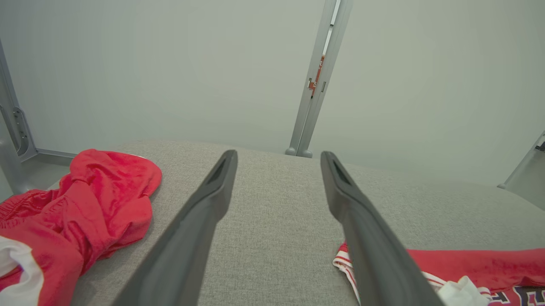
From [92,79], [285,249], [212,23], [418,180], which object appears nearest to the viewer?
[285,249]

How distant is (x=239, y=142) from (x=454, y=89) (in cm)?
78.8

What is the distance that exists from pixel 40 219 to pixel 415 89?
92.7cm

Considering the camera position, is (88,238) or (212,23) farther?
(212,23)

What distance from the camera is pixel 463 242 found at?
0.314m

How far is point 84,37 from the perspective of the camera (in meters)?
0.610

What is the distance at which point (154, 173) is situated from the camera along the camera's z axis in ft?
1.017

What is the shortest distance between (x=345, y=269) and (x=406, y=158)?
75.3cm

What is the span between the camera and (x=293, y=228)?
0.282 m

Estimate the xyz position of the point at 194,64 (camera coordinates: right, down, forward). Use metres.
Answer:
(-0.246, -0.260, 0.659)

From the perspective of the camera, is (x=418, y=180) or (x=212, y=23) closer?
(x=418, y=180)

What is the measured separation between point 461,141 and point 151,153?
106.2 cm

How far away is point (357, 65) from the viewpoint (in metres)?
0.671

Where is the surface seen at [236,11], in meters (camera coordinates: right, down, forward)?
(-0.102, -0.392, 0.597)

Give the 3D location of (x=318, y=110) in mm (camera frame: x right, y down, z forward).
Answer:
(163, -126, 738)

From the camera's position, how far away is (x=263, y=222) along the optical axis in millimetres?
281

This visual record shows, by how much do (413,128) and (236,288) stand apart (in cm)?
82.7

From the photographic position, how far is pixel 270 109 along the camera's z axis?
731mm

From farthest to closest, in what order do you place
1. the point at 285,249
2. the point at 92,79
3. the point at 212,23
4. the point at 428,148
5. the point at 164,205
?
the point at 428,148 → the point at 92,79 → the point at 212,23 → the point at 164,205 → the point at 285,249

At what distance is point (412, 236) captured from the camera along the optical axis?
0.307 m

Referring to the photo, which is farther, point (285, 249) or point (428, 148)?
point (428, 148)

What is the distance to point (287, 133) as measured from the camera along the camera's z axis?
77.4 centimetres

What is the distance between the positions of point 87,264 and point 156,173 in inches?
6.06
